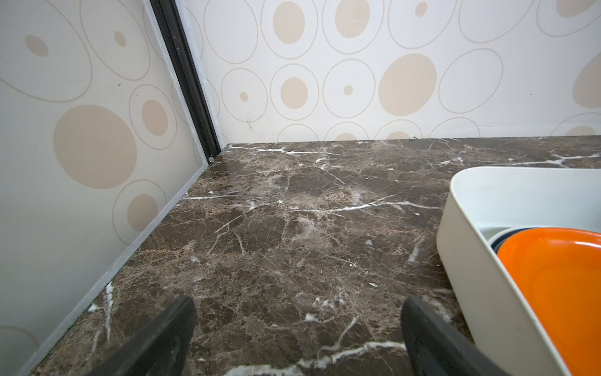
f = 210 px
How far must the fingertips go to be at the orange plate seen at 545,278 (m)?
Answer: Roughly 0.197 m.
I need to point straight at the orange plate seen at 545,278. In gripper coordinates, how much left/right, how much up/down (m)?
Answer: Right: 0.187 m, down: 0.039 m.
